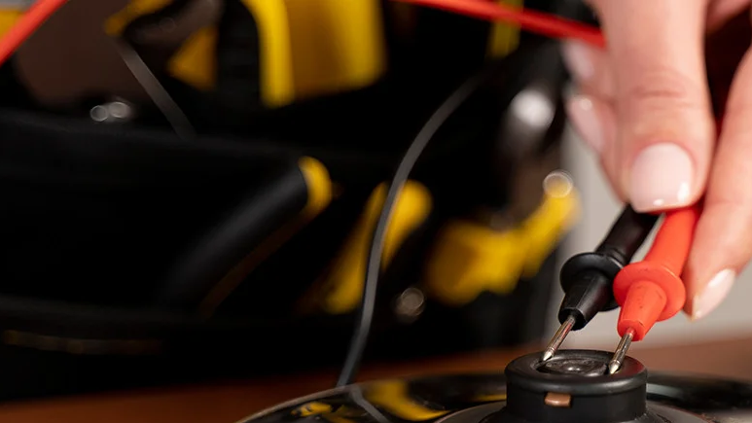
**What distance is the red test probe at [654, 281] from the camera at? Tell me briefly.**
The red test probe at [654, 281] lies at roughly 299 mm from the camera.

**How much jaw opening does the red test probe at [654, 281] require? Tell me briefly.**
The span of the red test probe at [654, 281] from edge to edge is 14 mm.

